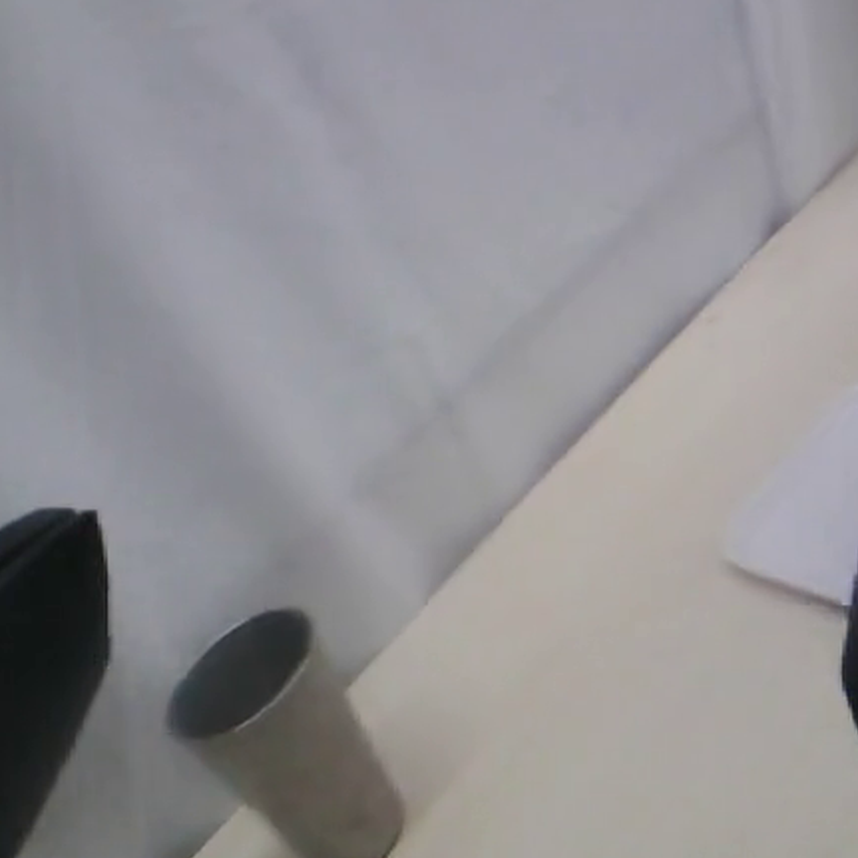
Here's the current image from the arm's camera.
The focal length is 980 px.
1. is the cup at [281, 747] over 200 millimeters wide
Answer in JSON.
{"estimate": false}
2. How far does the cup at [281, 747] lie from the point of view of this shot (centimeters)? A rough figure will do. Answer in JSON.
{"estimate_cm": 51}
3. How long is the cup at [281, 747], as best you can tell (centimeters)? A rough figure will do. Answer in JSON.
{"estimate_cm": 15}
